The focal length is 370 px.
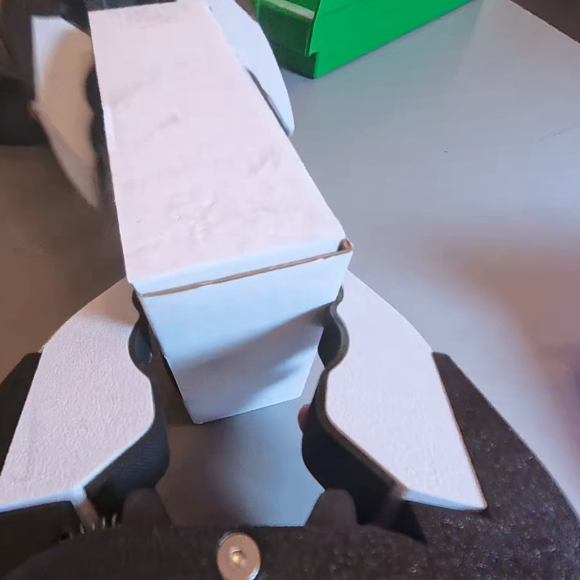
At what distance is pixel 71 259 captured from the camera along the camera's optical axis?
0.209 m

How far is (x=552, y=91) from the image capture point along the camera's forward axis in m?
0.337

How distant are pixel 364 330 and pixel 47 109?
16.8cm

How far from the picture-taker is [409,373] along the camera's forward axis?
88 millimetres

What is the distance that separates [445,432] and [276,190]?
0.065 m

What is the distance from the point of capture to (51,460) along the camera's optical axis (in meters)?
0.059

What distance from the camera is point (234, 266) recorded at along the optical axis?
8.3cm

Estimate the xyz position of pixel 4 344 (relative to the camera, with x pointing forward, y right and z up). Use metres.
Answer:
(0.174, -0.151, -0.029)

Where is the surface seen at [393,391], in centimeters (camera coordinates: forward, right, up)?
(8.3, 2.1, -2.2)

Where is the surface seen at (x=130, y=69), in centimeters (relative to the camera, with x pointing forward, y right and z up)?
(12.1, -5.5, 7.5)

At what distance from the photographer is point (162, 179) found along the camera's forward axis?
9.2 centimetres

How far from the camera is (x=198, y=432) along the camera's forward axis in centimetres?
16.1

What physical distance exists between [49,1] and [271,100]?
0.374 ft

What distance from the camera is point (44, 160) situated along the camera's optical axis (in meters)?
0.258

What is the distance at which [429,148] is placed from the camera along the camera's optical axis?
0.945ft

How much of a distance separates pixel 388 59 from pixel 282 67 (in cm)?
9.7
